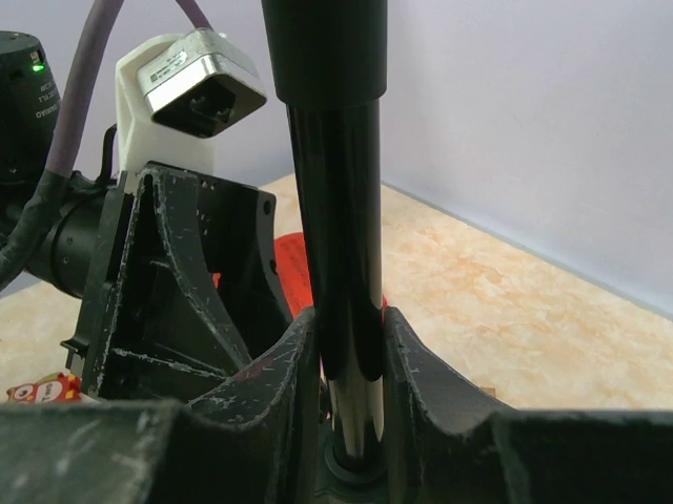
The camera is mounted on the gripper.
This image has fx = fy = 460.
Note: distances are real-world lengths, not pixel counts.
Operator: Distance between the spot at x=307, y=352 and the spot at x=42, y=142 please
Round it.
Robot: roughly 18 cm
Operator: Does the spot at x=326, y=447 appear deeper in the image than the spot at x=613, y=137?
Robot: no
Operator: Between the spot at x=527, y=208 and the spot at x=307, y=352, what's closest to the camera?
Robot: the spot at x=307, y=352
Operator: Need depth of the spot at x=392, y=98 from the camera. Round it.
Robot: roughly 79 cm
